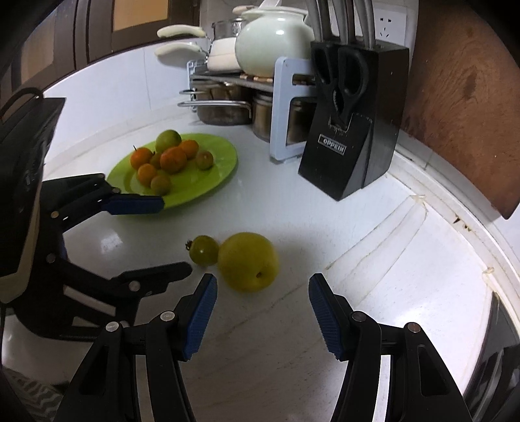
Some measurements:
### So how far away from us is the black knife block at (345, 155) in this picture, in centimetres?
22.1 cm

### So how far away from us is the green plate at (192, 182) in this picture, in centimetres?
26.6 cm

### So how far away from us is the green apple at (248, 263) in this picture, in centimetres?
14.3 cm

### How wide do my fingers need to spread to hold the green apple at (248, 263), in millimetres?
46 mm

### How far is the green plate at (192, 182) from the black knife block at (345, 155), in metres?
0.207 m

